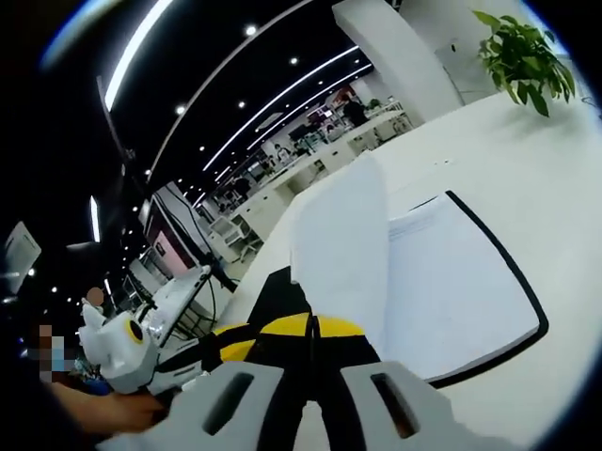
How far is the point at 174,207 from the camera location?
3968 mm

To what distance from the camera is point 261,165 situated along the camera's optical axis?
221.06 inches

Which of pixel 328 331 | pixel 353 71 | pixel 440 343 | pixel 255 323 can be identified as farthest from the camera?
pixel 353 71

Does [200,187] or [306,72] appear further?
[200,187]

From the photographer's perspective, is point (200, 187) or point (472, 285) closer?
point (472, 285)

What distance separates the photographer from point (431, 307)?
0.18 m

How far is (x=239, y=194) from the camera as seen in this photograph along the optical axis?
4.94 m

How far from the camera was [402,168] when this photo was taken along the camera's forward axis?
1.793 ft

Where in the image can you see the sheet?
(343,244)

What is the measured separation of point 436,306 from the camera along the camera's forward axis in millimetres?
172

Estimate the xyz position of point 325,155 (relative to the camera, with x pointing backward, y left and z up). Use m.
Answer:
(-2.267, -0.203, 0.901)

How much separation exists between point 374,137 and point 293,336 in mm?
4973

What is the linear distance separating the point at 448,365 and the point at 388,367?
134 millimetres

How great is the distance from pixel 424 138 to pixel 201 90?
2.94m

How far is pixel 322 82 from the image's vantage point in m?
5.11

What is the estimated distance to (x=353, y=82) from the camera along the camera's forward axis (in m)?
5.03

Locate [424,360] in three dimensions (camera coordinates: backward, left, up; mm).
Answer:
(-134, -109, -123)

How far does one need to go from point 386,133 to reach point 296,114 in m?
3.00
